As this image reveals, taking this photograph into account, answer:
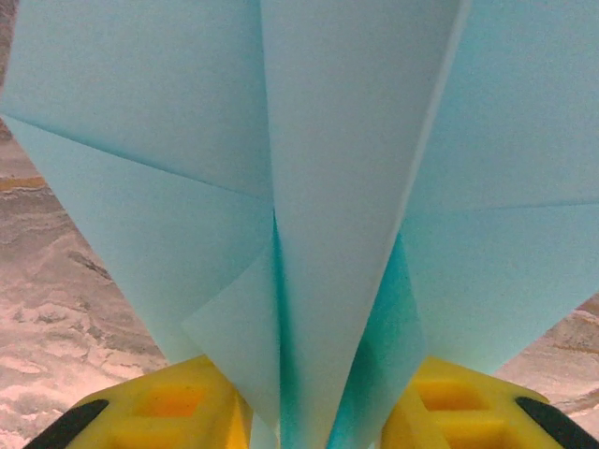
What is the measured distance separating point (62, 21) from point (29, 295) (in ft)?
0.207

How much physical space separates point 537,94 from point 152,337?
0.105 meters

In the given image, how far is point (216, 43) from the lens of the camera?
0.231ft

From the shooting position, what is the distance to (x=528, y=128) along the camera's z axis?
0.079 metres

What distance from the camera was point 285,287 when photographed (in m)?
0.068

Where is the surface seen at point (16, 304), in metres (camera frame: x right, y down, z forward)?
(-0.071, 0.020, 0.090)

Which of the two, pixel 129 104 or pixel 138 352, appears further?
pixel 138 352

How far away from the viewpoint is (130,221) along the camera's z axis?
0.074 metres

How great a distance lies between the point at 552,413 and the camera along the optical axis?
5.9cm

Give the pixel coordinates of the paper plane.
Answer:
[356, 187]

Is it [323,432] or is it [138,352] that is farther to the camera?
[138,352]

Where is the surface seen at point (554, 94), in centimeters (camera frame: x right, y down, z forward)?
(5.4, -2.8, 7.8)

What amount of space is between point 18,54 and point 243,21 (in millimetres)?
44

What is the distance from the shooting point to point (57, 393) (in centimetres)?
9.5

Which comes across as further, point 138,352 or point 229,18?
point 138,352

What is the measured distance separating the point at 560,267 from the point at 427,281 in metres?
0.031

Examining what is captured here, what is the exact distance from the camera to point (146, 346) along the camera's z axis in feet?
0.306

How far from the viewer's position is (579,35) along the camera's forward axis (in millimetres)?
76
